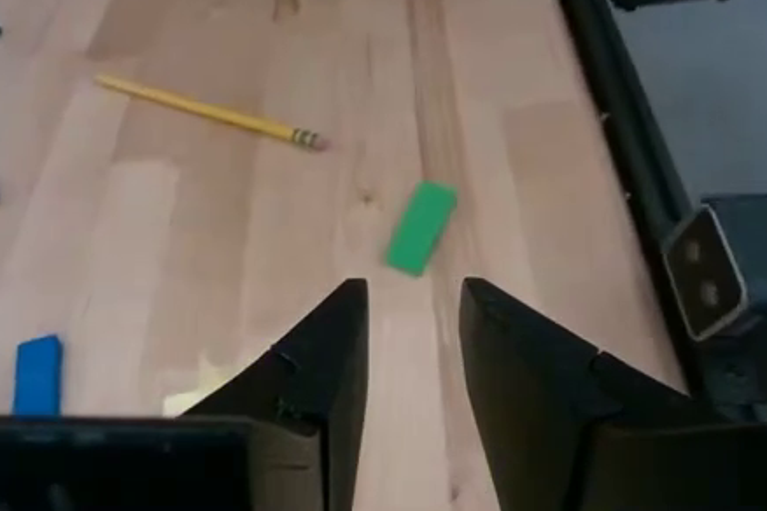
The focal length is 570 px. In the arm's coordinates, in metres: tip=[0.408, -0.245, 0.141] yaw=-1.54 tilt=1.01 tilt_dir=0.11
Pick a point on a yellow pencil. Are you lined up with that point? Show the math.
Yellow pencil: pixel (303, 137)
Where the gripper would land if lowered straight down: (421, 479)
Gap right in the picture ≈ -0.055 m
Gap up in the picture ≈ 0.184 m
Picture right, in the arm's axes = (cos(yaw), sin(yaw)) = (cos(-1.54), sin(-1.54)) = (0.031, -1.000)
Picture up, in the arm's axes = (-sin(yaw), cos(yaw)) = (1.000, 0.031)
Move = gap right × picture right + gap up × picture up = -0.055 × (0.031, -1.000) + 0.184 × (1.000, 0.031) = (0.182, 0.061) m
Target = tip + move = (0.408, -0.245) + (0.182, 0.061) = (0.590, -0.184) m
Distance to move = √(0.182² + 0.061²) = 0.192 m
Lined up (within 0.02 m)? 0.192 ≥ 0.02, so no
